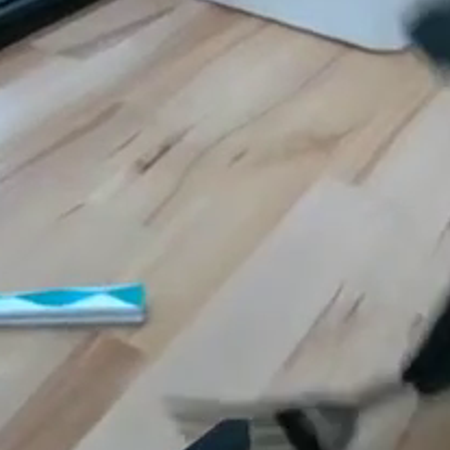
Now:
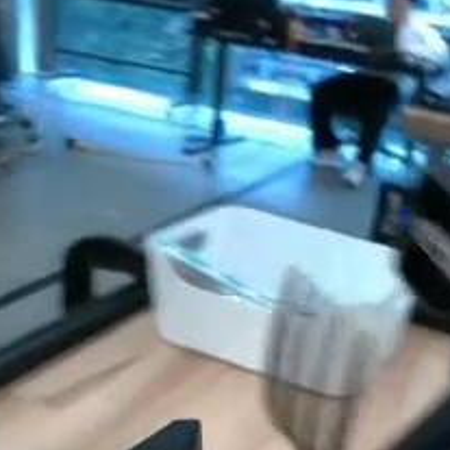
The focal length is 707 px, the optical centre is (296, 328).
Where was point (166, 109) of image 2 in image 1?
out of view
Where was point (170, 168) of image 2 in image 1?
out of view
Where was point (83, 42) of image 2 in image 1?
out of view
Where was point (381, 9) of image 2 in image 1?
out of view
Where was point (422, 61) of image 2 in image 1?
out of view
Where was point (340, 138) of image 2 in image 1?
out of view
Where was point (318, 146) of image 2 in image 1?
out of view
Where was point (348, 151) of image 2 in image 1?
out of view
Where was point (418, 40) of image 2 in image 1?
out of view
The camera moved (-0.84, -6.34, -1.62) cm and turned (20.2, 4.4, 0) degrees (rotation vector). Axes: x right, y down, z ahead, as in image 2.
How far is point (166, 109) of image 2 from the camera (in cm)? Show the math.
Same point in image 1: out of view, so can't triangulate
Estimated depth ≈ 501.9 cm
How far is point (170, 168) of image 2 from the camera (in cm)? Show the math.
Same point in image 1: out of view, so can't triangulate
Estimated depth ≈ 418.8 cm
